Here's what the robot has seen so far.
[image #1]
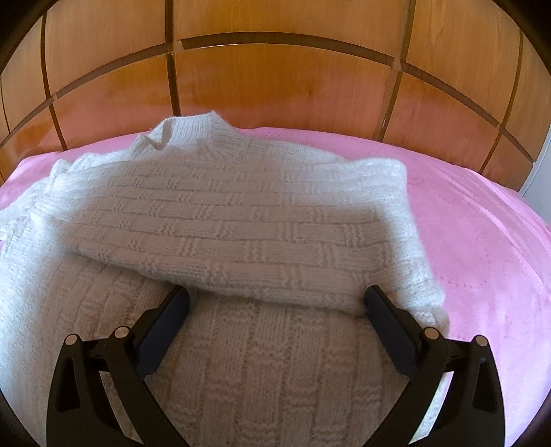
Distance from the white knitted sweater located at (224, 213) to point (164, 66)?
31.7 centimetres

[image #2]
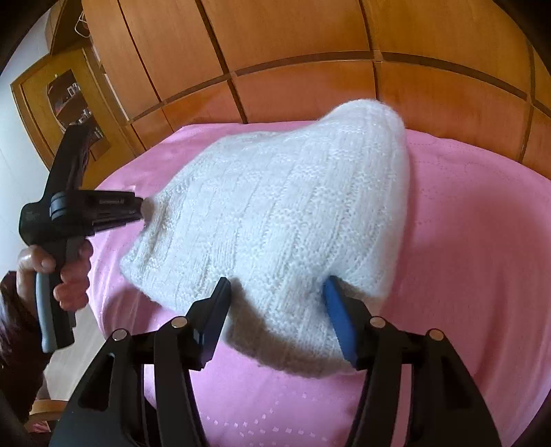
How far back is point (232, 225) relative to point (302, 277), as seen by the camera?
3.4 centimetres

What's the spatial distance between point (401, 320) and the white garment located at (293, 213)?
12.5 centimetres

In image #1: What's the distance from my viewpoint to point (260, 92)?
29.8 centimetres

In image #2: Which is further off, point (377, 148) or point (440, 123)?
Point (440, 123)

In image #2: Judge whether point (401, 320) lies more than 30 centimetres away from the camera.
No

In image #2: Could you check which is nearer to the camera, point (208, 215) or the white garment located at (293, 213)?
The white garment located at (293, 213)

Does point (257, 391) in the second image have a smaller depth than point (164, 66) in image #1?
Yes

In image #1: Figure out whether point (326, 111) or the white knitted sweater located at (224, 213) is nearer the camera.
The white knitted sweater located at (224, 213)

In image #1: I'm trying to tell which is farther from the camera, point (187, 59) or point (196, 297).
Point (187, 59)

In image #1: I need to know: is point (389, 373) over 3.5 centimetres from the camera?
Yes

